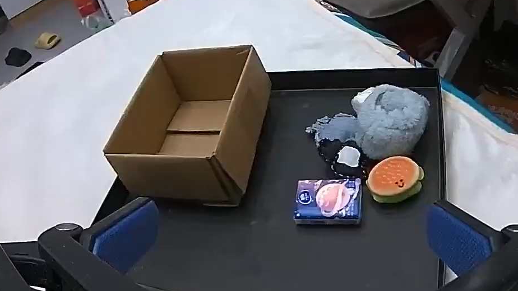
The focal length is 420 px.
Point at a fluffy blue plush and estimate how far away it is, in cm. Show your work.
Position in the image: (391, 115)
Endpoints: (359, 125), (428, 115)
Size in the image = √((428 − 359)² + (125 − 115)²) = 70 px
True size ≈ 7.9 cm
Depth = focal length × true size / size in the image = 420 × 7.9 / 70 = 47.4 cm
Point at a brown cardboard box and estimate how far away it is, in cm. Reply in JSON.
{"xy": [185, 137], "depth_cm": 58.2}
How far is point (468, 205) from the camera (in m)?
0.40
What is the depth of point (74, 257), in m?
0.07
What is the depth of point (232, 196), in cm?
46.4
